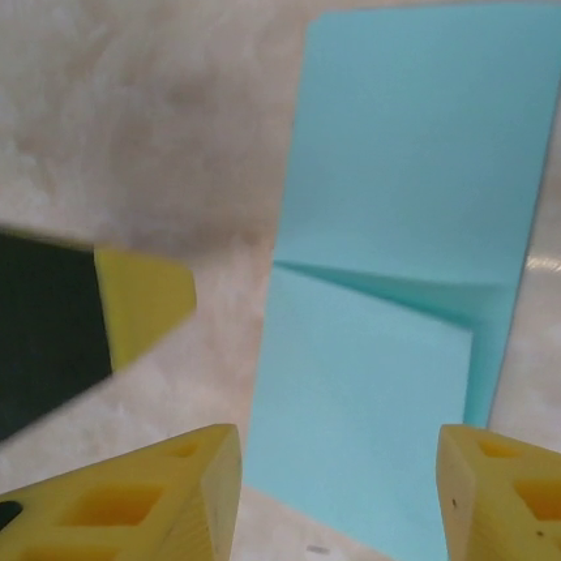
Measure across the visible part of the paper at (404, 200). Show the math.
Actual size ~ 19.0 cm
Edges: (337, 531), (445, 5)
Apparent size = sqrt((445 - 337)**2 + (531 - 5)**2) = 537 px
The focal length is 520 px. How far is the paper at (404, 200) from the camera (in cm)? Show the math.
Distance from the camera = focal length * actual size / apparent size = 520 * 19.0 / 537 = 18.4 cm
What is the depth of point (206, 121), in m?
0.22
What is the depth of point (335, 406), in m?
0.19
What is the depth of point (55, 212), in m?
0.28
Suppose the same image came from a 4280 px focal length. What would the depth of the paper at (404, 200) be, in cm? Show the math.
Distance from the camera = focal length * actual size / apparent size = 4280 * 19.0 / 537 = 151.4 cm
